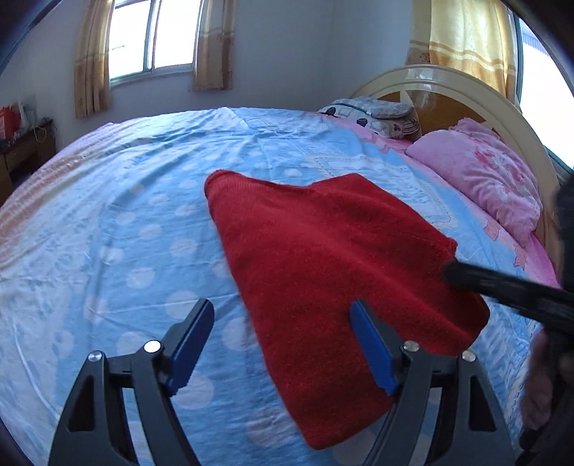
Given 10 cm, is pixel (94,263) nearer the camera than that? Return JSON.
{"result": false}

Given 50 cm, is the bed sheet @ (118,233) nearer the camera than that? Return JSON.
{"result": true}

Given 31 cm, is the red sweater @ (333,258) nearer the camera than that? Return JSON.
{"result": true}

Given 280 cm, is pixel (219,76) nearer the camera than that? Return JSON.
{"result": true}

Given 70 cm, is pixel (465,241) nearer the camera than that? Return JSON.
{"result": true}

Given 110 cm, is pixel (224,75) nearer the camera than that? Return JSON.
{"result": false}

